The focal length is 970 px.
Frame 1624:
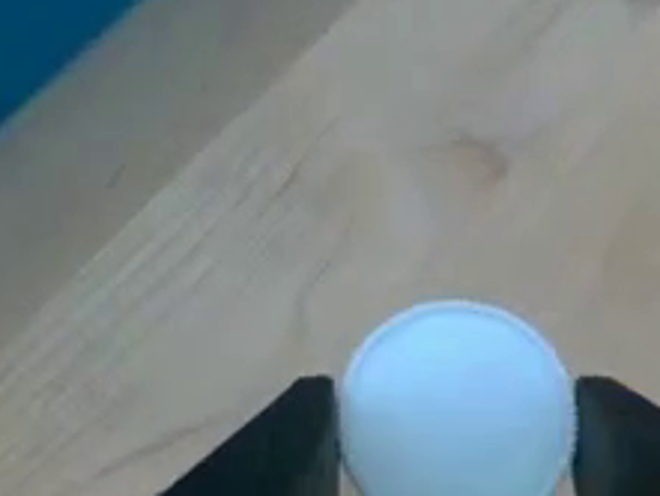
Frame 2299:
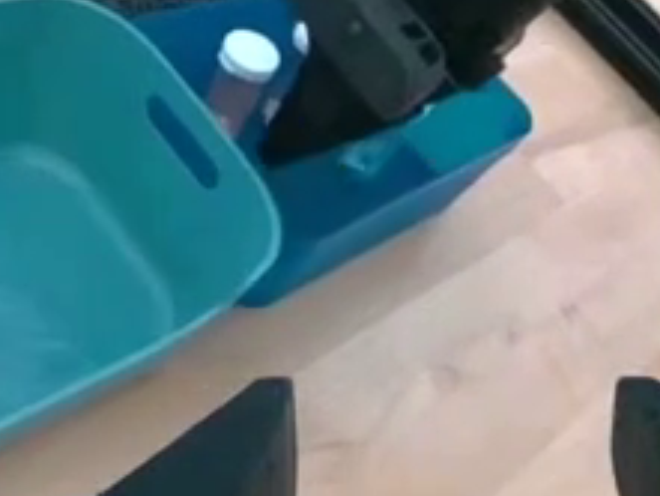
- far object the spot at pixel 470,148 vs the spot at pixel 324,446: spot at pixel 470,148
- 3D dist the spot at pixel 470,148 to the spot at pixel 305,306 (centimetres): 13.7
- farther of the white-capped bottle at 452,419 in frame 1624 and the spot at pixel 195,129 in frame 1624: spot at pixel 195,129 in frame 1624
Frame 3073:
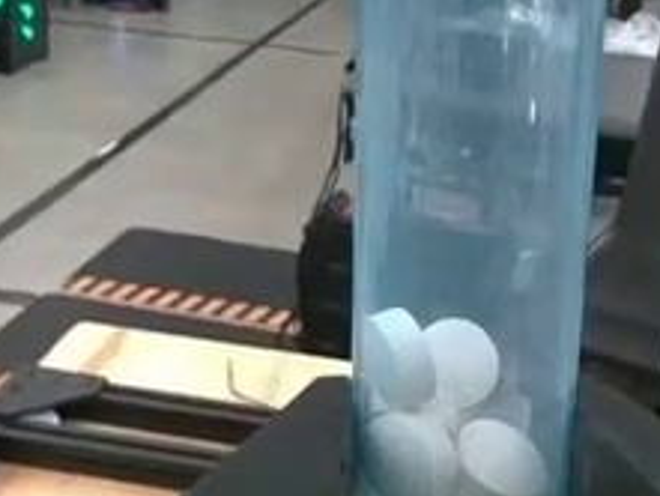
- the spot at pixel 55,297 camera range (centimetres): 260.2
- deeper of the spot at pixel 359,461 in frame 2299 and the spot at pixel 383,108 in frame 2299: spot at pixel 359,461 in frame 2299
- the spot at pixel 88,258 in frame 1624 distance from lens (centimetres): 18.0
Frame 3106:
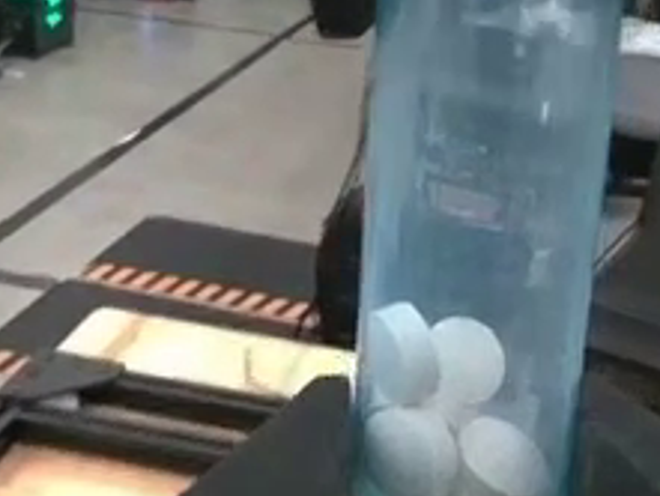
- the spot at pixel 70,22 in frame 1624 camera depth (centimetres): 18.4
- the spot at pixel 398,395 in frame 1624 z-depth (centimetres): 10.4
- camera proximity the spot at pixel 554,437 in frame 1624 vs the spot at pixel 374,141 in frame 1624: spot at pixel 554,437 in frame 1624
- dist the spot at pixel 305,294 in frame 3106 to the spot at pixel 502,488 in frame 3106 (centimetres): 257.0
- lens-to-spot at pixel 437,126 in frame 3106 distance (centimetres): 9.1
